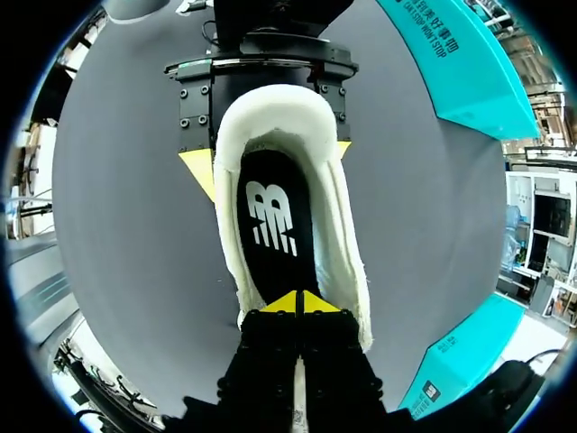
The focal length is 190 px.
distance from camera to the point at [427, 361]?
Somewhere near 24 cm.
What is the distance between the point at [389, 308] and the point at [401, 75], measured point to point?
Estimated: 31 cm.
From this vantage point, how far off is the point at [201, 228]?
The camera is 16 cm from the point at [201, 228].
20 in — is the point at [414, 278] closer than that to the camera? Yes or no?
Yes.
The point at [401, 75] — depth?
Approximately 17 cm.
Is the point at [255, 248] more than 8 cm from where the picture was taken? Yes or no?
Yes.
